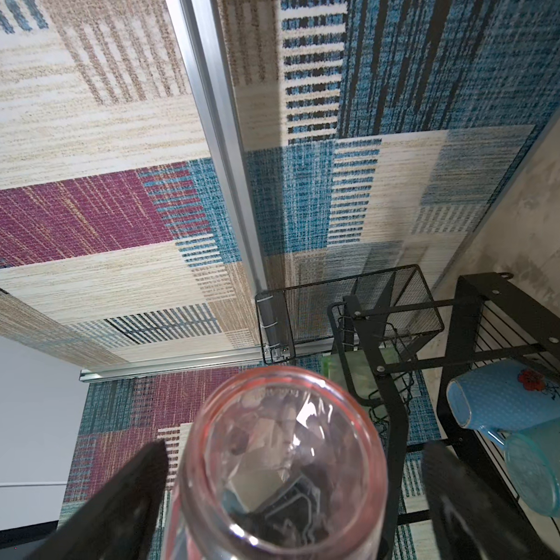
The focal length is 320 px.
Question: how far forward must the claw go to be level with the blue mug seen at (501, 397)
Roughly is fine. Write numbers in words.
Answer: Twenty-one centimetres.

Question: Could you tell me how far to the left or right the blue mug seen at (501, 397) is from the fingers? Roughly is fine. Write numbers in words.
Answer: Right by twenty-four centimetres.

